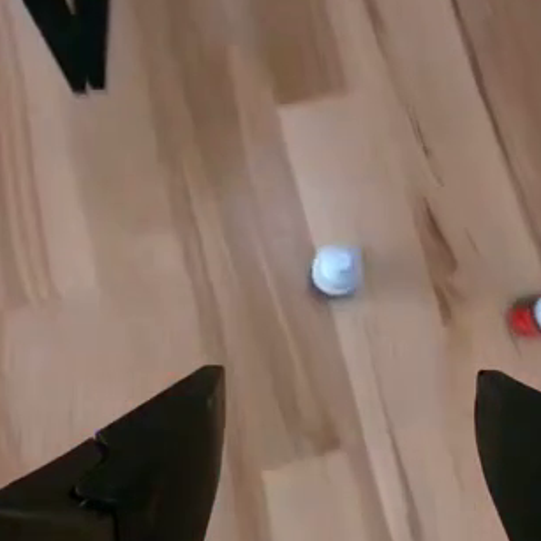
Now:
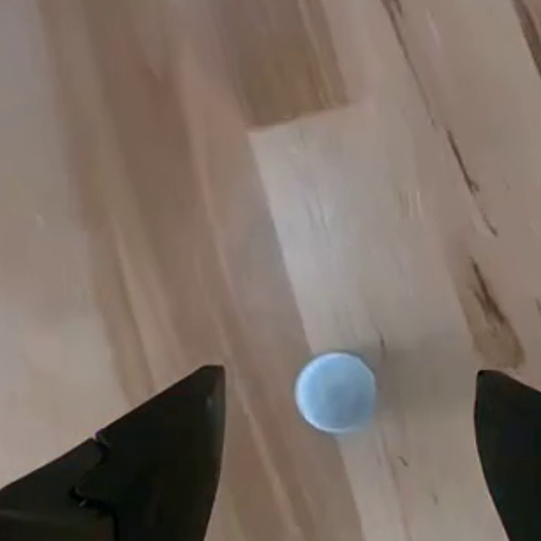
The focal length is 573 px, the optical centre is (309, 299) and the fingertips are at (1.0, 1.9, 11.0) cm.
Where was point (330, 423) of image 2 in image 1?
[330, 288]
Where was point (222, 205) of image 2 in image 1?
[259, 159]
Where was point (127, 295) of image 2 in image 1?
[193, 216]
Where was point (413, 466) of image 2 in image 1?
[381, 330]
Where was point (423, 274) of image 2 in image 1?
[392, 207]
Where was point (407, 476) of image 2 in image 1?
[377, 336]
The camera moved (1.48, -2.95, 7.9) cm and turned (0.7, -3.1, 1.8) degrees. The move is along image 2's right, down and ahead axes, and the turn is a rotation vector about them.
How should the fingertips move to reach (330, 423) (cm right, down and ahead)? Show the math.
Same point in image 1: (330, 288)
Lens distortion: small
Corrected for the turn = (330, 288) rotated by (-0.7, 3.1, -1.8) degrees = (361, 294)
Parallax in y = 294 - 423 = -129 px
Pixels from centre = 294 - 299 = -5 px
Depth = (focal length · move down - pixels from centre · move ahead) / parallax = (573 · (-2.95) - (-5) · 7.9) / (-129) = (-1690.35 - (-39.5)) / (-129) = -1650.85 / (-129) = 12.8 cm
Right of the camera = (x - centre x) · depth / focal length = (330 - 309) · 12.8 / 573 = 0.5 cm
Down from the camera = (y - centre y) · depth / focal length = (423 - 299) · 12.8 / 573 = 2.8 cm
Offset = (right, down, depth) - fingertips = (0.5, 2.8, 12.8) - (1.0, 1.9, 11.0) = (-0.5, 0.9, 1.8) cm
Between the fingers? maybe
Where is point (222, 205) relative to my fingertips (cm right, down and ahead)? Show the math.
Same point in image 1: (259, 159)
Lens distortion: small
Corrected for the turn = (259, 159) rotated by (-0.7, 3.1, -1.8) degrees = (286, 168)
Parallax in x = 286 - 222 = 64 px
Pixels from centre = 286 - 309 = -23 px
Depth = (focal length · move right - pixels from centre · move ahead) / parallax = (573 · 1.48 - (-23) · 7.9) / 64 = (848.04 - (-181.7)) / 64 = 1029.74 / 64 = 16.1 cm
Right of the camera = (x - centre x) · depth / focal length = (222 - 309) · 16.1 / 573 = -2.4 cm
Down from the camera = (y - centre y) · depth / focal length = (205 - 299) · 16.1 / 573 = -2.6 cm
Offset = (right, down, depth) - fingertips = (-2.4, -2.6, 16.1) - (1.0, 1.9, 11.0) = (-3.4, -4.5, 5.1) cm
Between the fingers? no
